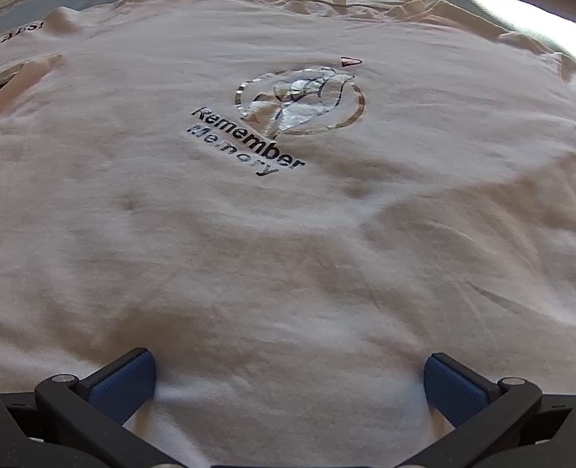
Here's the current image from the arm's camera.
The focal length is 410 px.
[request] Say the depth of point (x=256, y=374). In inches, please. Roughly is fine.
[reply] 6 in.
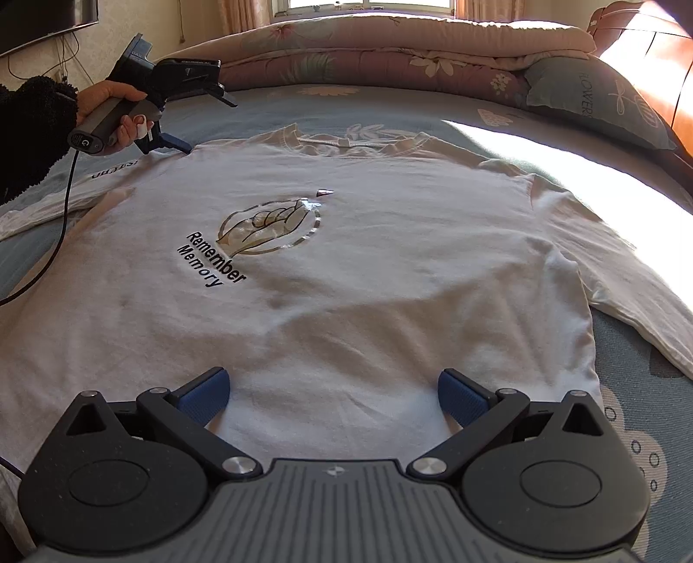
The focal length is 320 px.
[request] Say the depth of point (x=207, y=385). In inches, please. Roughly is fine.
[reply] 4 in.
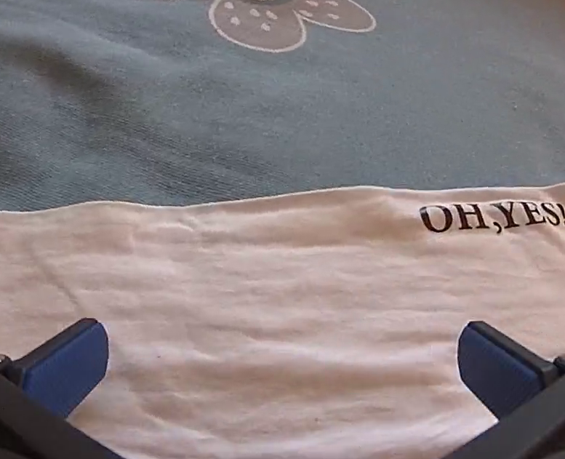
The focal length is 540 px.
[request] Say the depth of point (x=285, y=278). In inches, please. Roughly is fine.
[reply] 8 in.
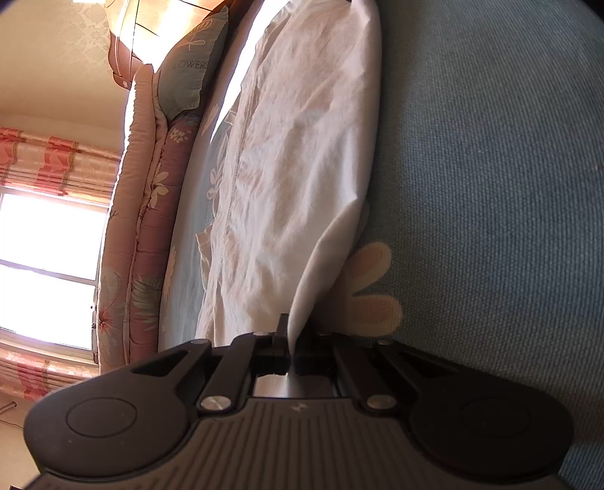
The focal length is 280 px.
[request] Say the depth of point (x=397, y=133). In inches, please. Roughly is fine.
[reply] 4 in.
